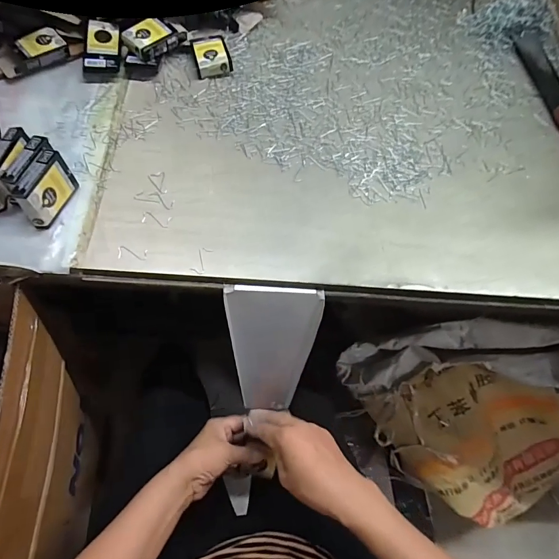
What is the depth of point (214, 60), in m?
0.557
